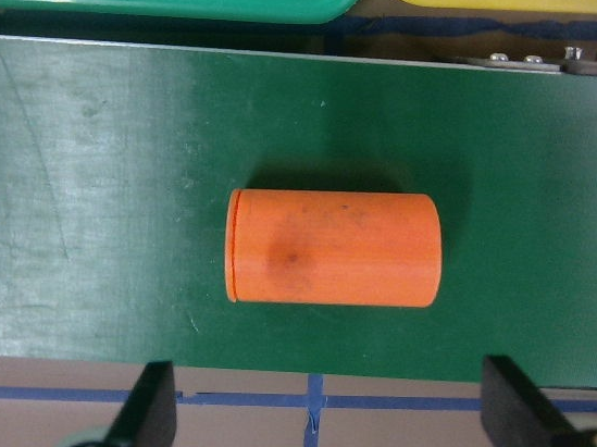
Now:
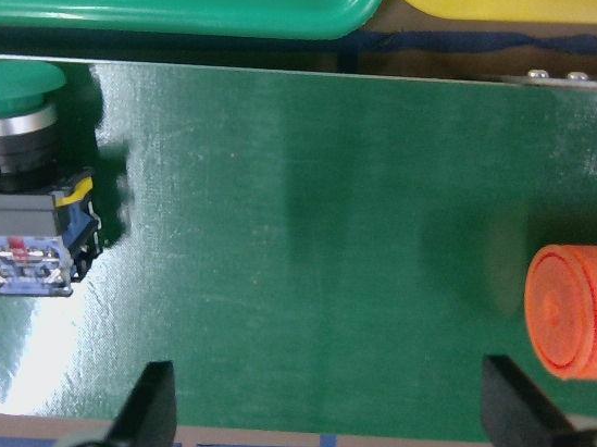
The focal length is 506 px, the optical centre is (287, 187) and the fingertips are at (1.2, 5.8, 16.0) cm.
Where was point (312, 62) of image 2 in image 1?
[303, 45]
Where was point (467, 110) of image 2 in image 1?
[436, 89]
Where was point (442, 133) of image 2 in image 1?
[419, 110]
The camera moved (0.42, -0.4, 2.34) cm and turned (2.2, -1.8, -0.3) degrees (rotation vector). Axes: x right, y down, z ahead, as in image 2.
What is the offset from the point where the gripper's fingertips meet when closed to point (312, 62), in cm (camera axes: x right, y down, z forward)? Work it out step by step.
In image 1: (303, 45)
Lens distortion: small
Without the rotation = (303, 45) rotated by (-2.2, 1.8, 0.3) degrees = (319, 66)
Parallax in x = 319 − 312 = 7 px, too small to triangulate
Depth ≈ 24.5 cm
Right of the camera = (x − centre x) × depth / focal length = (312 − 287) × 24.5 / 506 = 1.2 cm
Down from the camera = (y − centre y) × depth / focal length = (62 − 187) × 24.5 / 506 = -6.1 cm
From the fingertips = (right, down, depth) − fingertips = (1.2, -6.1, 24.5) − (1.2, 5.8, 16.0) = (0.0, -11.9, 8.5) cm
Would closing now pinch that exact spot? no
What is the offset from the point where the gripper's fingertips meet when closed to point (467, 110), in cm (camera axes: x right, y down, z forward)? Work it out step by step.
In image 1: (436, 89)
Lens distortion: small, but the parallax is too slight for a reliable depth
Depth ≈ 17.9 cm
Right of the camera = (x − centre x) × depth / focal length = (467 − 287) × 17.9 / 506 = 6.4 cm
Down from the camera = (y − centre y) × depth / focal length = (110 − 187) × 17.9 / 506 = -2.7 cm
From the fingertips = (right, down, depth) − fingertips = (6.4, -2.7, 17.9) − (1.2, 5.8, 16.0) = (5.2, -8.5, 1.9) cm
Would closing now pinch that exact spot? no
